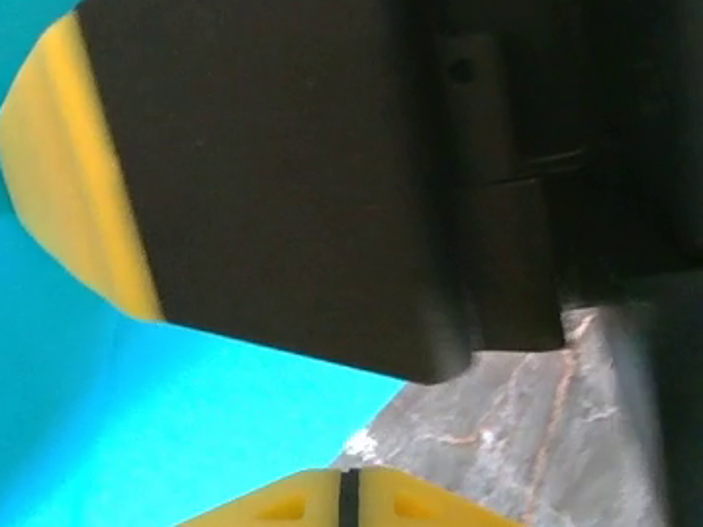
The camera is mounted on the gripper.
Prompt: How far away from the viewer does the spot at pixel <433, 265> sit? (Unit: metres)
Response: 0.076 metres

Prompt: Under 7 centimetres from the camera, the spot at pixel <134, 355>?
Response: no

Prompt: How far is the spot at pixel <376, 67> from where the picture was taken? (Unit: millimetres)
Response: 69 millimetres

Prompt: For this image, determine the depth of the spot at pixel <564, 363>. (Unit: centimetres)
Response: 19.6 centimetres

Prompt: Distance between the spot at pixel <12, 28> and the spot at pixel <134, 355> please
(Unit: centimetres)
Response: 5.4 centimetres

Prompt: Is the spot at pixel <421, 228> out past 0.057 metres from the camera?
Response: yes

